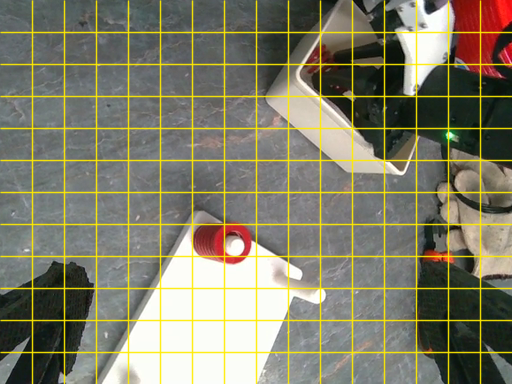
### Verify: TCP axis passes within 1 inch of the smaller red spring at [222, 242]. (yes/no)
no

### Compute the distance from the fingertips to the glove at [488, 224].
approx. 17.3 inches

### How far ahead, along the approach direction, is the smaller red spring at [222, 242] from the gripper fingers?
approx. 5.2 inches

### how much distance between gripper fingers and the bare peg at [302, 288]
approx. 8.1 inches

